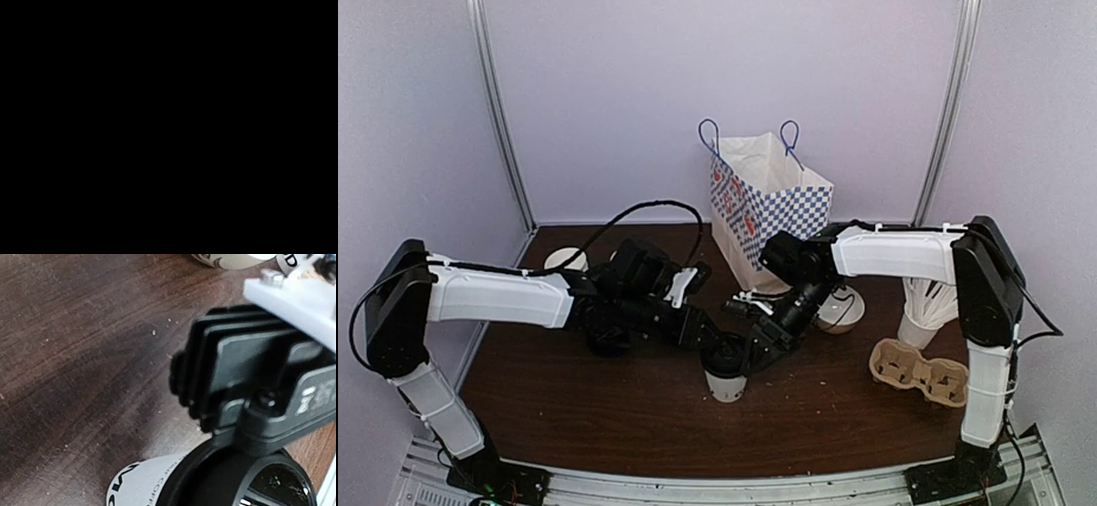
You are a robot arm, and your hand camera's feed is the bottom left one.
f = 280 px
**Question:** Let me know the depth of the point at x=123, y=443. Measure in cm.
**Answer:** 20.3

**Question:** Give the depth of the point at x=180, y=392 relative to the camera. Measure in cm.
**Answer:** 6.8

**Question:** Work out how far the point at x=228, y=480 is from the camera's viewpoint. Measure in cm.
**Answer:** 9.3

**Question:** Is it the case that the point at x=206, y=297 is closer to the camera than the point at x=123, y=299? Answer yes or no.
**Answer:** no

